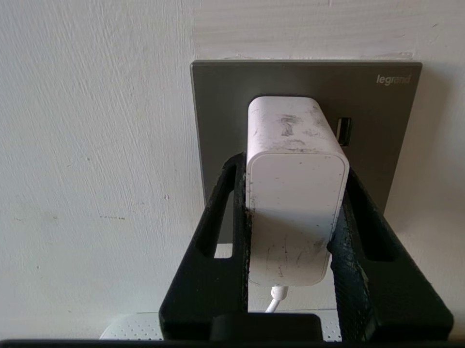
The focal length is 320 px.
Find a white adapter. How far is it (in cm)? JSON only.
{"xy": [293, 188], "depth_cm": 9.5}
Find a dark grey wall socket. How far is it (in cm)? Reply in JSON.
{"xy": [219, 97], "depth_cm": 12.4}
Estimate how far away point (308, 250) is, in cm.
10.8
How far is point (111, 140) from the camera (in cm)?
14.2
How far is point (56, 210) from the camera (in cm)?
15.9
